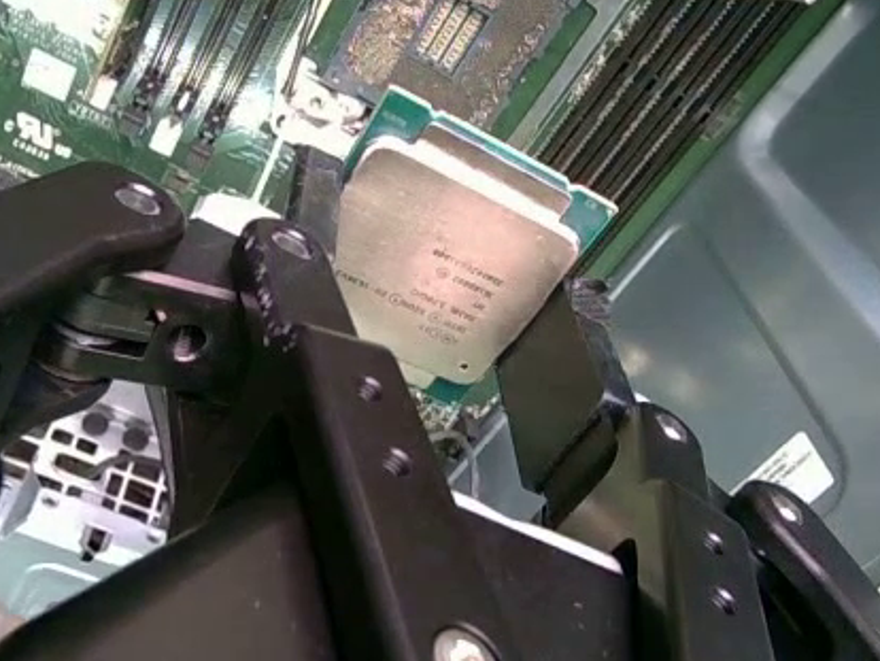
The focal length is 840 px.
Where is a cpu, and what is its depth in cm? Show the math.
Pixel: (458, 277)
Edges: (340, 191), (540, 310)
Size in the image = sqrt((540 - 340)**2 + (310 - 191)**2) = 233 px
True size ~ 4.3 cm
Distance = focal length * true size / size in the image = 840 * 4.3 / 233 = 15.5 cm
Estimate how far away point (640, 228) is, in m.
0.273
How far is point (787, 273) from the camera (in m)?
0.212
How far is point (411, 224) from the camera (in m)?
0.143
